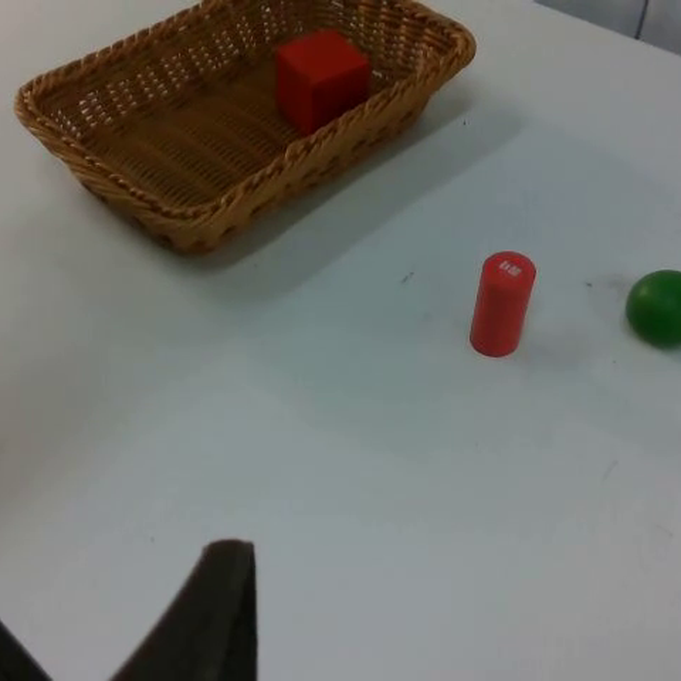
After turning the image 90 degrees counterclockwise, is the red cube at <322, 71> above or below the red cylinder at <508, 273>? below
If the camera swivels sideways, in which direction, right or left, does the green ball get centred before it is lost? right
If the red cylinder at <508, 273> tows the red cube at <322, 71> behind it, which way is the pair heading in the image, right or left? right
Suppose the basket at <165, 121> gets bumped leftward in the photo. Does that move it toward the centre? no
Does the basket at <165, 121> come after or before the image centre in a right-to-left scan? after
